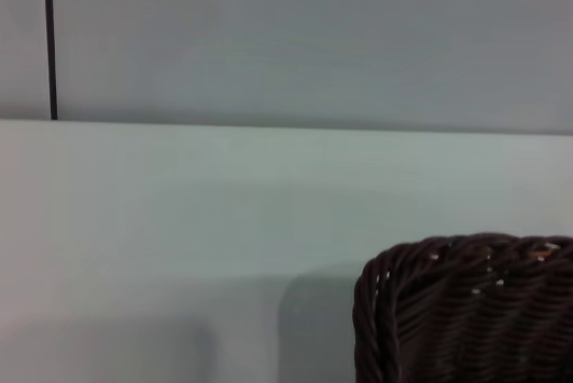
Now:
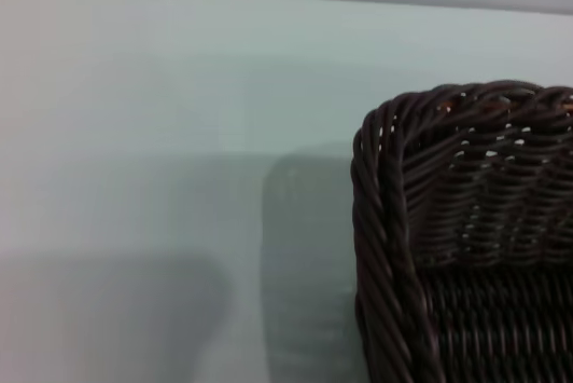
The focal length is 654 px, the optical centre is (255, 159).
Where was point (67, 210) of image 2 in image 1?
[109, 335]
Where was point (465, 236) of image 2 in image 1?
[460, 358]
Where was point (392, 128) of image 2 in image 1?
[387, 275]
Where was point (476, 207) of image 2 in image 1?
[468, 334]
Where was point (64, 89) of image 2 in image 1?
[106, 222]
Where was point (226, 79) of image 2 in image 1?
[245, 207]
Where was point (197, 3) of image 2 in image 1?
[220, 138]
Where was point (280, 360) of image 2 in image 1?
out of view
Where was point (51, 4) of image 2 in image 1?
[95, 145]
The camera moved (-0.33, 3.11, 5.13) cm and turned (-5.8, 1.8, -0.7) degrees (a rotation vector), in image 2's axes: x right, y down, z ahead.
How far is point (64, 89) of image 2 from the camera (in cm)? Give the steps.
Same point in image 1: (106, 222)
Lens distortion: small
With the camera's turn undone = (106, 222) rotated by (5.8, -1.8, 0.7) degrees = (85, 154)
Shift in y = 154 - 89 = 65 px
Pixels from centre = 154 - 159 = -5 px
Depth = (focal length * move down - pixels from centre * move ahead) / shift = (654 * 3.11 - (-5) * 5.13) / 65 = (2033.94 - (-25.65)) / 65 = 2059.59 / 65 = 31.7 cm
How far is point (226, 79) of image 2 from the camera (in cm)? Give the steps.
Same point in image 1: (245, 207)
Lens distortion: small
With the camera's turn undone = (245, 207) rotated by (5.8, -1.8, 0.7) degrees = (224, 140)
Shift in y = 140 - 79 = 61 px
Pixels from centre = 140 - 159 = -19 px
Depth = (focal length * move down - pixels from centre * move ahead) / shift = (654 * 3.11 - (-19) * 5.13) / 61 = (2033.94 - (-97.47)) / 61 = 2131.41 / 61 = 34.9 cm
